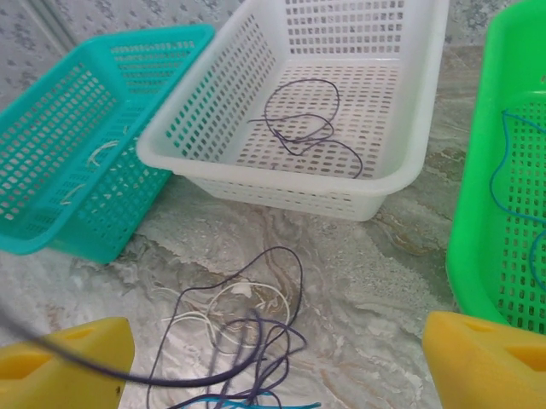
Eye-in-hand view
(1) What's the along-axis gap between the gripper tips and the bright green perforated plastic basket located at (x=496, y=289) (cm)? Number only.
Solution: 14.3
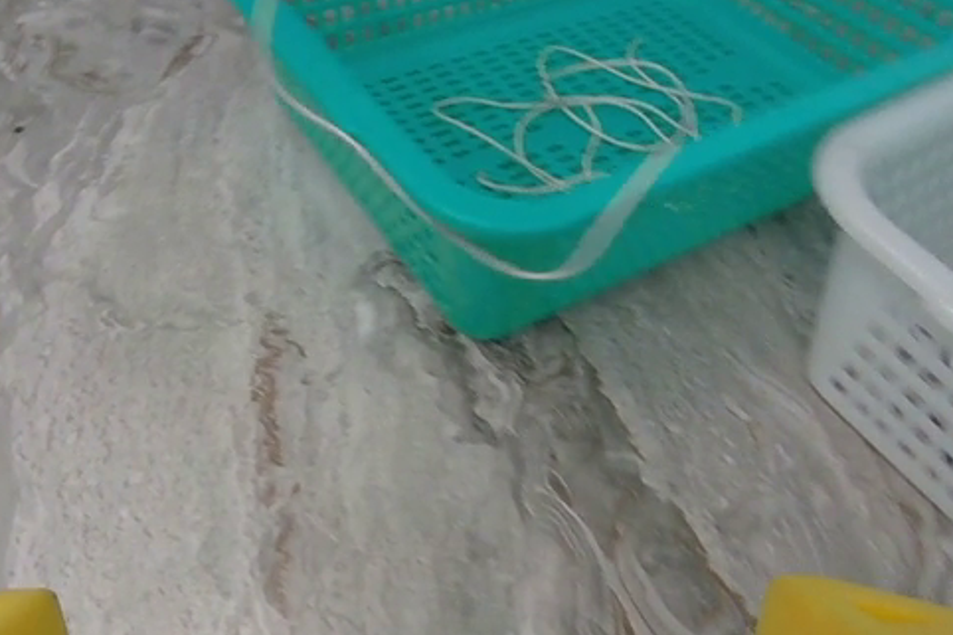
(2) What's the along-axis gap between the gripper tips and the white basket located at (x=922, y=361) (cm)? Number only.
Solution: 14.8
